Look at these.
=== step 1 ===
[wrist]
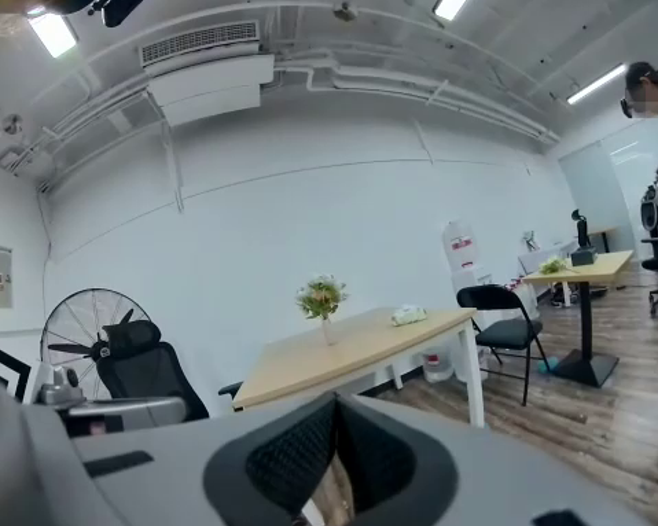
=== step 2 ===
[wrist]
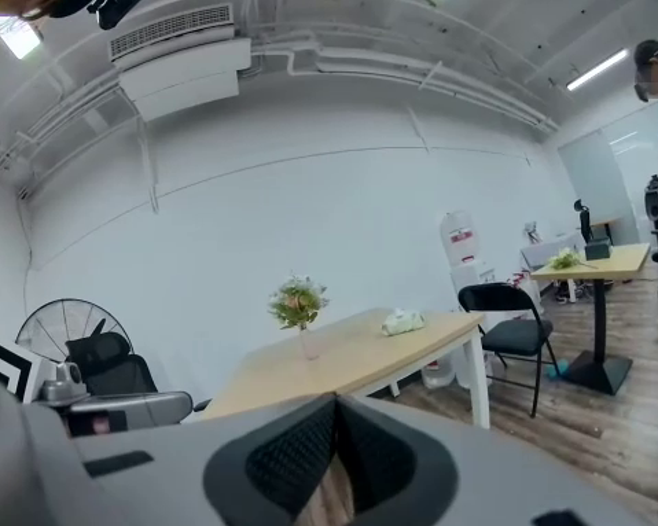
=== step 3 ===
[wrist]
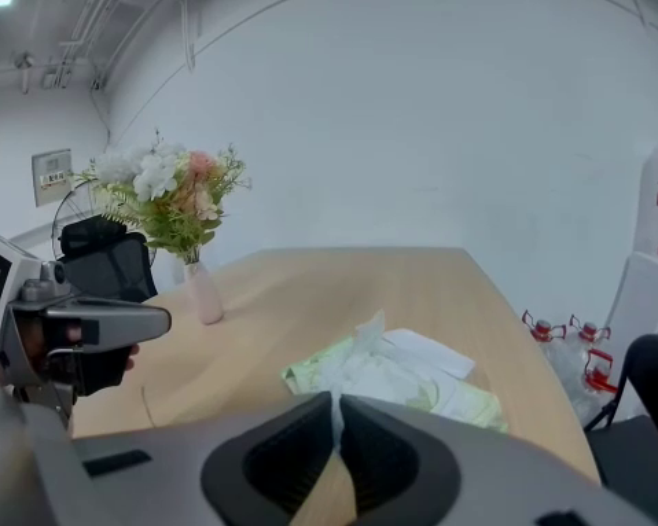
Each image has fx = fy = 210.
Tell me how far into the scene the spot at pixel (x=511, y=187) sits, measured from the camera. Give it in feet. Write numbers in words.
two feet
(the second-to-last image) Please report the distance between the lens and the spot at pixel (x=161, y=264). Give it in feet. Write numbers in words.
four feet
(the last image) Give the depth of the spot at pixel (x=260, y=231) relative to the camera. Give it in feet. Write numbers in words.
four feet
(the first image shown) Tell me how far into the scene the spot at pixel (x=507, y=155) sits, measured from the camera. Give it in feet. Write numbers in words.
eight feet
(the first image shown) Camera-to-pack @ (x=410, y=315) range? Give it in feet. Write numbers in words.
three feet
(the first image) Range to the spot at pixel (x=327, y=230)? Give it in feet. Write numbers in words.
six feet
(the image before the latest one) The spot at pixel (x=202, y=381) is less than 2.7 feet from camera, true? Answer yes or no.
no
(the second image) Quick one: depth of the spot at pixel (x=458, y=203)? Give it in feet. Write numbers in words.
six feet
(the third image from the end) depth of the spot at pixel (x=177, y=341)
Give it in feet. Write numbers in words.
five feet
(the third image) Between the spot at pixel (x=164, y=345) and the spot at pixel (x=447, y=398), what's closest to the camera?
the spot at pixel (x=447, y=398)
